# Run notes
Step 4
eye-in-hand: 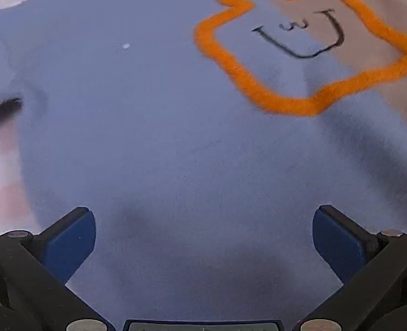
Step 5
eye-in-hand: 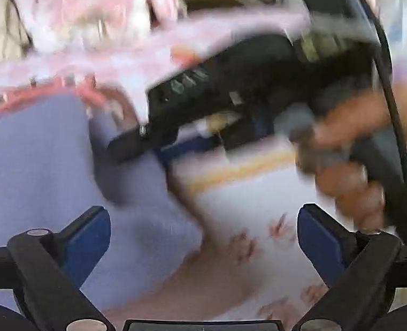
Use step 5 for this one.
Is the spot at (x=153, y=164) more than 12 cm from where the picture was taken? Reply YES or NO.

YES

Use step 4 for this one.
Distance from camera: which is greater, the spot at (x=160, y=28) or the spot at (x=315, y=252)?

spot at (x=160, y=28)

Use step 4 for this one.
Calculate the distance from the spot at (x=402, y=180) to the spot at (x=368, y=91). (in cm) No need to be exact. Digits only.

6

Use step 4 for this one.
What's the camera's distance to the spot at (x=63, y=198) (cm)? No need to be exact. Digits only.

20

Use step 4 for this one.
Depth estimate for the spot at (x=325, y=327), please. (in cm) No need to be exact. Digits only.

6

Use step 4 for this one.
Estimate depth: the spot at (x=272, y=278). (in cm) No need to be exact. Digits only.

17

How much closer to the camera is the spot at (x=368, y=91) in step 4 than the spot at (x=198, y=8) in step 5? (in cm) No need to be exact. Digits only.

36

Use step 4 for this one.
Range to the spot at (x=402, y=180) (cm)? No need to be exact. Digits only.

18

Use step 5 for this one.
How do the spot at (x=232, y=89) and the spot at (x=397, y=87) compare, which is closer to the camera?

spot at (x=397, y=87)

